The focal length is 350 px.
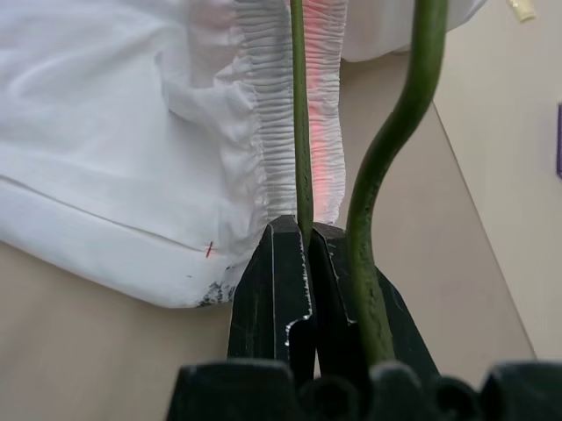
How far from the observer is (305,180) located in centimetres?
8.5

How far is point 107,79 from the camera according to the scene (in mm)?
185

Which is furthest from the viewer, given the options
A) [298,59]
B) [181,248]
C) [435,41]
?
[181,248]

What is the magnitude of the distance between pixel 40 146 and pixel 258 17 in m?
0.139

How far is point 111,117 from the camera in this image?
0.181 metres

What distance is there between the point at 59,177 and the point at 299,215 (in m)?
0.144

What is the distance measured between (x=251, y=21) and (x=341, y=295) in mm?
80

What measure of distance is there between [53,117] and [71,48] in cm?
3.9

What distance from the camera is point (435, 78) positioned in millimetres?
56

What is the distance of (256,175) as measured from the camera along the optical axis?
0.116 metres

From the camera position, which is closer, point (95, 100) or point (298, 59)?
point (298, 59)

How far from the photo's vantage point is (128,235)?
15.4 centimetres

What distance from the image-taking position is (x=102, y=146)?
17.7cm

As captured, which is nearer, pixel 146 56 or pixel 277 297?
pixel 277 297

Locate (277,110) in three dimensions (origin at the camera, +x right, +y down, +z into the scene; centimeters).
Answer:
(0.0, -2.9, 10.4)

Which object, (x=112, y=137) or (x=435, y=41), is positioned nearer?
(x=435, y=41)

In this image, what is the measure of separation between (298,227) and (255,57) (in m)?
0.056

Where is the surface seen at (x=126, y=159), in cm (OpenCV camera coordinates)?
(-7.6, -2.5, 17.3)

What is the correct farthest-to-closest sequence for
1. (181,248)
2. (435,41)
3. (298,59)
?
(181,248), (298,59), (435,41)

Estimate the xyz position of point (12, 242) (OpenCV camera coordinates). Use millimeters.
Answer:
(-123, 16, 160)

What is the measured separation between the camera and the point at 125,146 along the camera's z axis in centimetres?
17.6

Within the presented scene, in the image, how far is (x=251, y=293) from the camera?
0.214 feet

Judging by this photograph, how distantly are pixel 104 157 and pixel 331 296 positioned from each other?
0.502 ft
